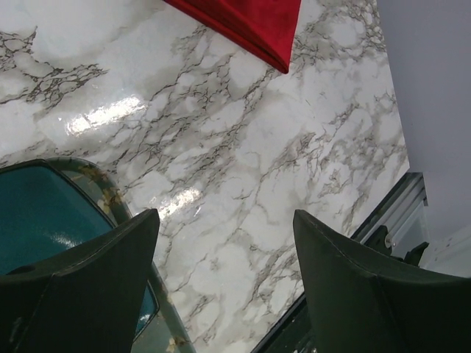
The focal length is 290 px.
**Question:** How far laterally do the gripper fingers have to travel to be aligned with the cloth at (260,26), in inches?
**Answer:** Looks like 1.4 inches right.

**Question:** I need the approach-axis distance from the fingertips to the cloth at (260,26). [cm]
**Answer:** The cloth at (260,26): 29.9 centimetres.

